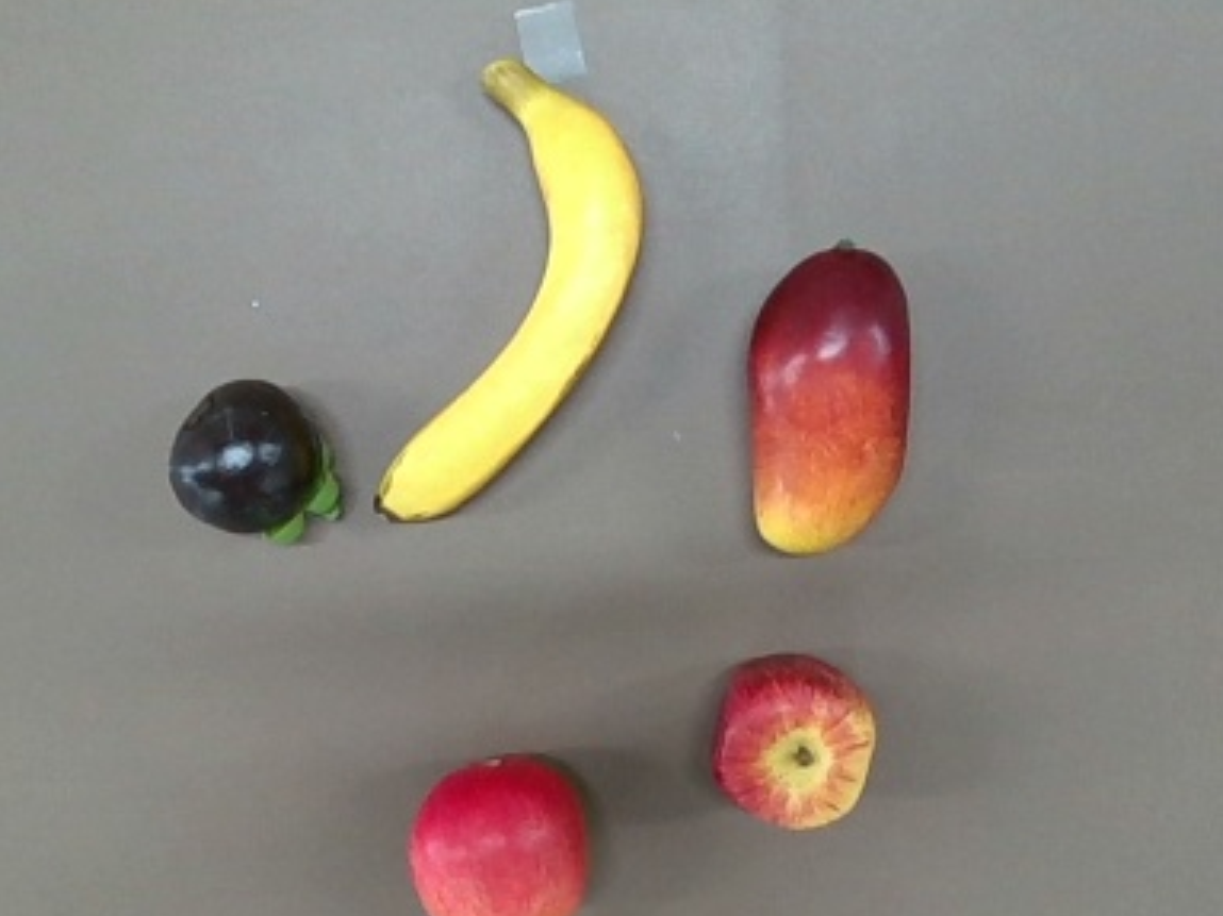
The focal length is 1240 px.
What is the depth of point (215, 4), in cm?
50.1
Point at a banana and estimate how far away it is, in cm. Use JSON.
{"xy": [592, 189], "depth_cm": 48.1}
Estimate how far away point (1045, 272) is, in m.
0.509
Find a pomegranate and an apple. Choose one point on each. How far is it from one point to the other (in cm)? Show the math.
Pomegranate: at (499, 837), depth: about 49.8 cm
Apple: at (796, 732), depth: about 48.8 cm
Offset across the image: about 12.5 cm
Depth offset = 49.8 - 48.8 = 1.0 cm
Total distance = sqrt(offset across the image^2 + depth offset^2) = sqrt(12.5^2 + 1.0^2) = 12.5 cm
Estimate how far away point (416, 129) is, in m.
0.508
